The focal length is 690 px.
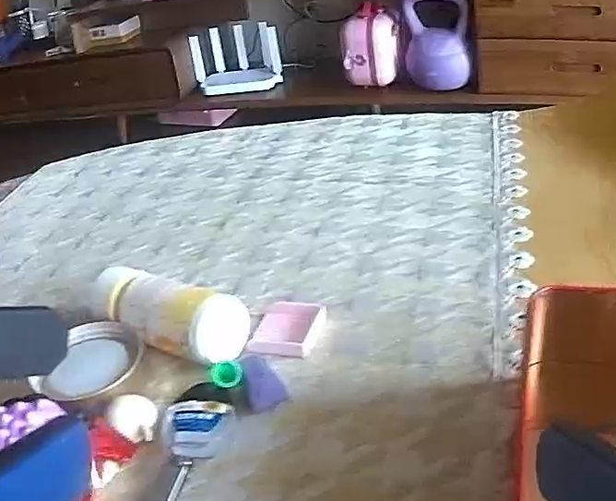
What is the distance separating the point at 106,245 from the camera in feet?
1.920

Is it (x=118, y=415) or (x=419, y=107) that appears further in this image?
(x=419, y=107)

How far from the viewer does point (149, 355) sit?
442 millimetres

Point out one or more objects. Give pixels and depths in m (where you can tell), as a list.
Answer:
- folded gold cloth (610,188): 0.551 m
- pink box (287,327): 0.446 m
- key (185,456): 0.356 m
- round tin lid (93,363): 0.412 m
- purple grape toy (24,423)
- wooden sideboard (573,31): 1.524 m

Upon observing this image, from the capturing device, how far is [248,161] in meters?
0.694

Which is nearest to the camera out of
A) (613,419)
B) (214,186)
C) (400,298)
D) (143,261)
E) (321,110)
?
(613,419)

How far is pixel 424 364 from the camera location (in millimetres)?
399

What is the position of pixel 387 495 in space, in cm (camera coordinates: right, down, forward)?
(3.9, 12.0, 32.1)

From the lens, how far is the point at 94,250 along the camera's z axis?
580 millimetres

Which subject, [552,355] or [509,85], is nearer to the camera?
[552,355]

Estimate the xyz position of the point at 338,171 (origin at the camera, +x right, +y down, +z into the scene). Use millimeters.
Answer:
(29, -74, 642)

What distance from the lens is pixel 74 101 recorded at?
203.8cm

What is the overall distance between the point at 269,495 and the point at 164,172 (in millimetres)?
439

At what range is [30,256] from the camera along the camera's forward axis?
0.588m

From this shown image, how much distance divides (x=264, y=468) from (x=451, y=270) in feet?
0.679

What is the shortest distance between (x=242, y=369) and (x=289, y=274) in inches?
4.88

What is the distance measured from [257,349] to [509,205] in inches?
9.82

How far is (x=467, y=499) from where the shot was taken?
0.311m
